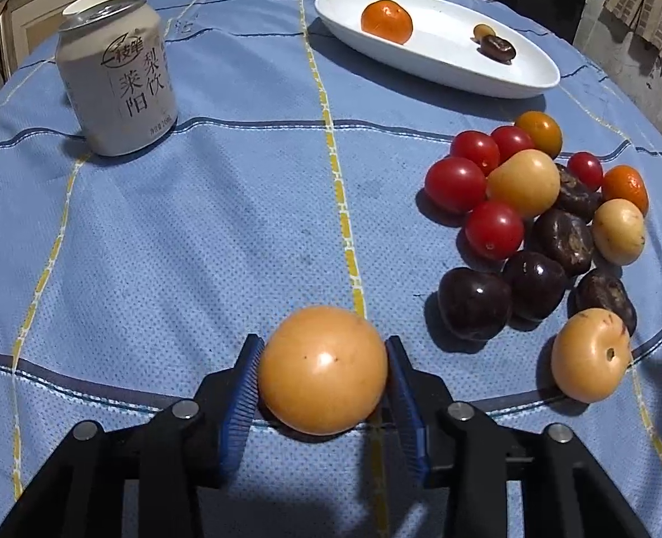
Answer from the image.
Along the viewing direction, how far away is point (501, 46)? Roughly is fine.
Point (501, 46) sits about 11 inches away.
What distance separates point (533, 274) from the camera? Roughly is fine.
5 inches.
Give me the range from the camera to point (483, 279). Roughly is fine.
5 inches from the camera.
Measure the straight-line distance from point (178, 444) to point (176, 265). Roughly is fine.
The distance is about 4 inches.
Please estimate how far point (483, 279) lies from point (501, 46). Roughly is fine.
Roughly 12 inches.
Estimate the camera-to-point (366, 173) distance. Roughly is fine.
7 inches from the camera.
